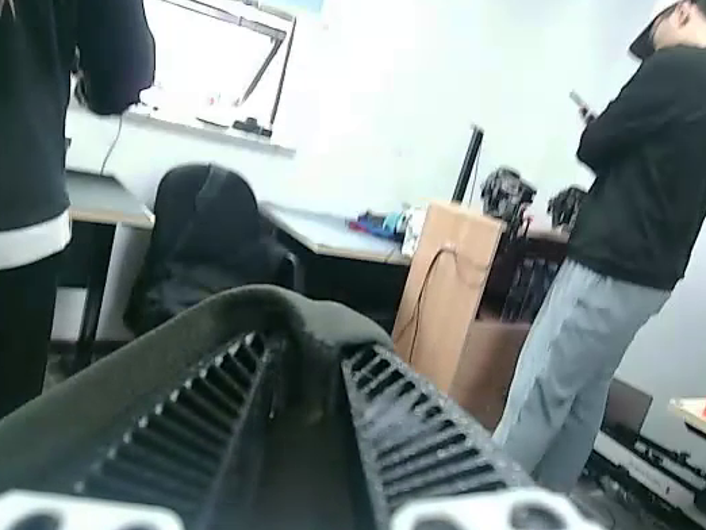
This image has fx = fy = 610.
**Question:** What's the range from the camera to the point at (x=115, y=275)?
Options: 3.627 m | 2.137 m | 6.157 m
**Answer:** 2.137 m

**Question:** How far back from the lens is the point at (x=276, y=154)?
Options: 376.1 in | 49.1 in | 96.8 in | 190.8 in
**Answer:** 96.8 in

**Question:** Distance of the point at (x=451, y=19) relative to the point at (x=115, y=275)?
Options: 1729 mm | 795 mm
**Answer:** 1729 mm

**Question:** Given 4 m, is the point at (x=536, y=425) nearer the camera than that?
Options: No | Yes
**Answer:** Yes

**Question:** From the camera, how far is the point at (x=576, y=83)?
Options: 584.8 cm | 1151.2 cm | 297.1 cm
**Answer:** 297.1 cm

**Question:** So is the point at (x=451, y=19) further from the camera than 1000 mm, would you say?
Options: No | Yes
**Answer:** Yes

